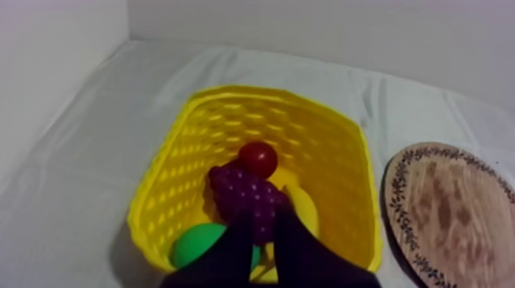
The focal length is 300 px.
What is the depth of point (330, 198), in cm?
31.7
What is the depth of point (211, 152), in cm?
36.0
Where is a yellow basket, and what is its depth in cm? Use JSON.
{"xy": [338, 153], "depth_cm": 32.1}
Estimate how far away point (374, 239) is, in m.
0.21
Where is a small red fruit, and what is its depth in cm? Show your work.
Location: (257, 158)
Edges: (243, 146), (275, 170)
Apparent size = √((275 - 243)² + (170 - 146)²) = 40 px
True size ≈ 4.7 cm
Distance from the camera = focal length × true size / apparent size = 300 × 4.7 / 40 = 35.2 cm
